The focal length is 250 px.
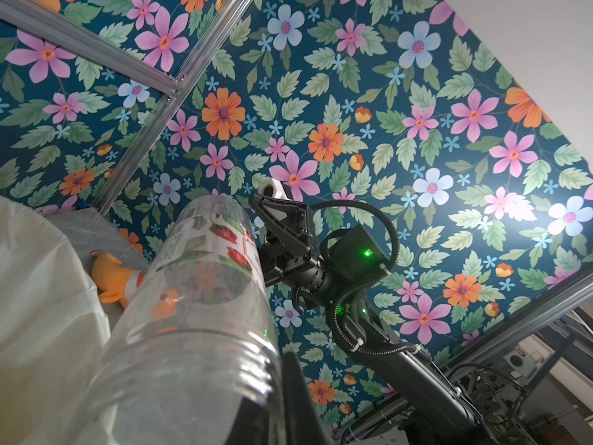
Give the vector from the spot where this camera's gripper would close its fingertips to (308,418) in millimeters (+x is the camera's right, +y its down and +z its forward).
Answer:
(9, -5, -32)

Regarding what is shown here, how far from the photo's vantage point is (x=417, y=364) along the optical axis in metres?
0.359

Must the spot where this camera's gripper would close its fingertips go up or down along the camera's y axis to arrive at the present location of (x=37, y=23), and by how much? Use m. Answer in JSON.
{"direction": "up", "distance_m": 0.291}

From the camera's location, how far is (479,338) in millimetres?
722

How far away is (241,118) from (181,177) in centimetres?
23.4

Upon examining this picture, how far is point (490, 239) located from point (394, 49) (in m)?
0.500

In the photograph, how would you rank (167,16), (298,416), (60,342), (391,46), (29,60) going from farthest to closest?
(391,46), (167,16), (29,60), (60,342), (298,416)

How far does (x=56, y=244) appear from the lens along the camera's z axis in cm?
22.6

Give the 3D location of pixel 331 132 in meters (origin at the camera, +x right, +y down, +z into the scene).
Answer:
(0.084, -0.212, 0.639)

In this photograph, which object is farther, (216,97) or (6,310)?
(216,97)

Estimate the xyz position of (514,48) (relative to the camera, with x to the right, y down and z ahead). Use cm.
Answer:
(49.2, -36.9, 59.8)

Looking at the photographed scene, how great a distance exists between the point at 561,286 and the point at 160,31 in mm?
1089

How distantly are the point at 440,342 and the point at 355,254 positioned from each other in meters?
0.589

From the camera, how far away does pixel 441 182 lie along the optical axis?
64.3cm

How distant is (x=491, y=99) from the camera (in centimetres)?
60.0

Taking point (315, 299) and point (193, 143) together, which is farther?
point (193, 143)

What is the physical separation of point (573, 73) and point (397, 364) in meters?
0.732

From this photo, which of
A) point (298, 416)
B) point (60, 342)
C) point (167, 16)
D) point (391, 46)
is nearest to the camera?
point (298, 416)

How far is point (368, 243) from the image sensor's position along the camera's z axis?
33.0cm

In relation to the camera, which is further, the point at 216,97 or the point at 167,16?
the point at 216,97

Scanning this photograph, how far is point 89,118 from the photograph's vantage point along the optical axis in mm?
495

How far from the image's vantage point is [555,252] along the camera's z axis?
0.659 meters

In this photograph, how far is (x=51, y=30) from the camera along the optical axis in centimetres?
31.5

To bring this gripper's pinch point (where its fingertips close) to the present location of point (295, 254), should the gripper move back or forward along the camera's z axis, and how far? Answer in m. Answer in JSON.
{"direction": "forward", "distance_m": 0.177}

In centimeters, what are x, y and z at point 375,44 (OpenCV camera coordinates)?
(18.2, -38.9, 59.5)

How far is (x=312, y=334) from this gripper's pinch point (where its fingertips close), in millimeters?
717

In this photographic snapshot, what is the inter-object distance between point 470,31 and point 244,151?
0.576 metres
